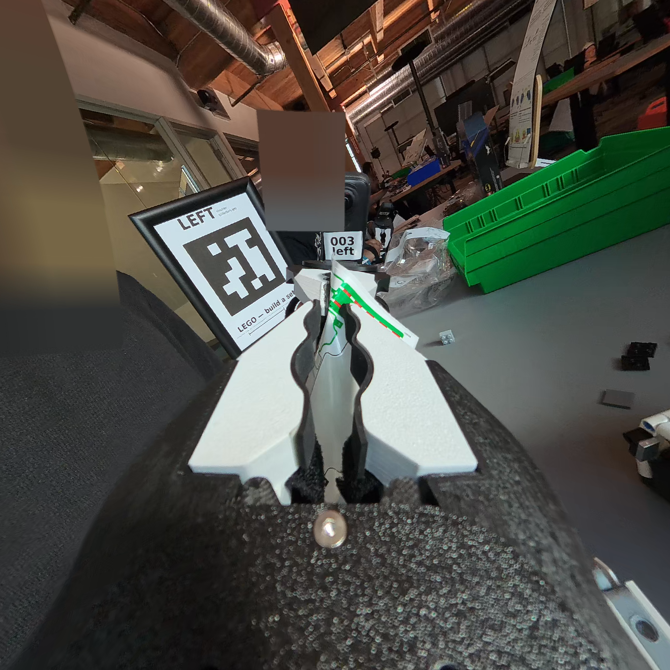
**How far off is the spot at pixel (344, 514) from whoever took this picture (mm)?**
It's about 52 millimetres away.

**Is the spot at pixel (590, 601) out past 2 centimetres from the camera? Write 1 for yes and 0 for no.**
1

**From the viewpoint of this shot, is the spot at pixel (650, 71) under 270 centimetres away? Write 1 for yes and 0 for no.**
0

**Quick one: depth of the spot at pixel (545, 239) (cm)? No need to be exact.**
I'd estimate 40 centimetres.

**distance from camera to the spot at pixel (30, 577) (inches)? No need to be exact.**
Depth: 6 inches.

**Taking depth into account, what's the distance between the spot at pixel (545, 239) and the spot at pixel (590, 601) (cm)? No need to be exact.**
48 centimetres

